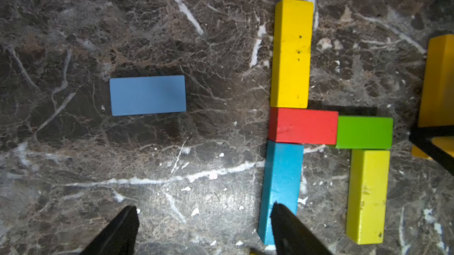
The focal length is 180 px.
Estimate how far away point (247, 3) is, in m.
0.168
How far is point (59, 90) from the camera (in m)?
0.153
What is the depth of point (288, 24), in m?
0.158
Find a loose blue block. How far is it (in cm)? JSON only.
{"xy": [148, 95], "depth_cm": 14.8}
